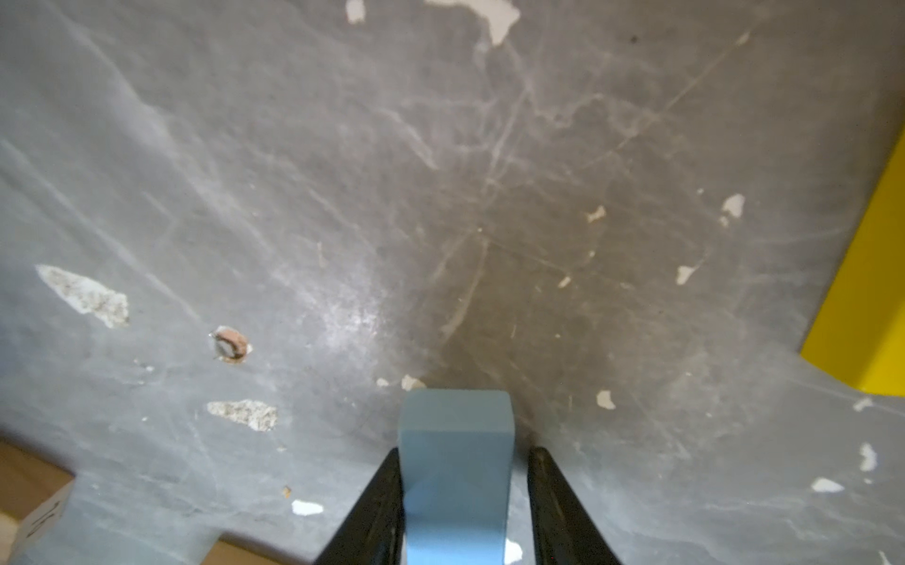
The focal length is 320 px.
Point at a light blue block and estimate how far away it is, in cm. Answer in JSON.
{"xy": [457, 426], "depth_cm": 7.8}
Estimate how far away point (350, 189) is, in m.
0.073
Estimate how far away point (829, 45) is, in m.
0.063
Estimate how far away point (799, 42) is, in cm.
6.3
